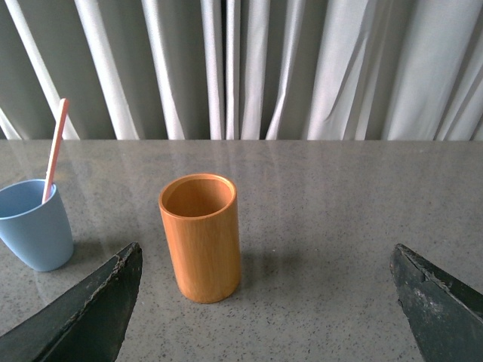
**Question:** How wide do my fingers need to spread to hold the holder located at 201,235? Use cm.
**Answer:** 7.5 centimetres

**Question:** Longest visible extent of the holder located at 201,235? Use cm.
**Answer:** 14.8 centimetres

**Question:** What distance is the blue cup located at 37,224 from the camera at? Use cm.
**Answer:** 34.3 centimetres

